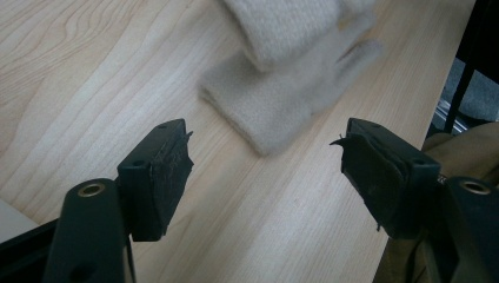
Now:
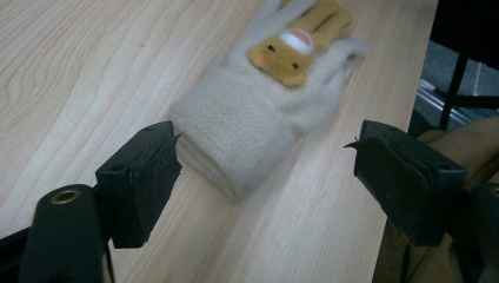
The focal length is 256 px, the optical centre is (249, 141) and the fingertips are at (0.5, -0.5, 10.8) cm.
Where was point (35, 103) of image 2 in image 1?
[88, 42]
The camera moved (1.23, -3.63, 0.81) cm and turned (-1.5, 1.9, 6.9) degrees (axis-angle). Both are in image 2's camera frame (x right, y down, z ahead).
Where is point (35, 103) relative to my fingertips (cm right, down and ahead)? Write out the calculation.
Same point in image 1: (88, 42)
Lens distortion: small
With the camera's turn undone = (88, 42) rotated by (1.5, -1.9, -6.9) degrees = (63, 53)
Parallax in y = 53 - 103 = -50 px
Pixels from centre = 53 - 141 = -88 px
Depth = (focal length * move down - pixels from centre * move ahead) / parallax = (256 * (-3.63) - (-88) * 0.81) / (-50) = (-929.28 - (-71.28)) / (-50) = -858 / (-50) = 17.2 cm
Right of the camera = (x - centre x) * depth / focal length = (35 - 249) * 17.2 / 256 = -14.4 cm
Down from the camera = (y - centre y) * depth / focal length = (103 - 141) * 17.2 / 256 = -2.6 cm
From the fingertips = (right, down, depth) - fingertips = (-14.4, -2.6, 17.2) - (0.5, -0.5, 10.8) = (-14.9, -2.1, 6.4) cm
Would closing now pinch that exact spot? no
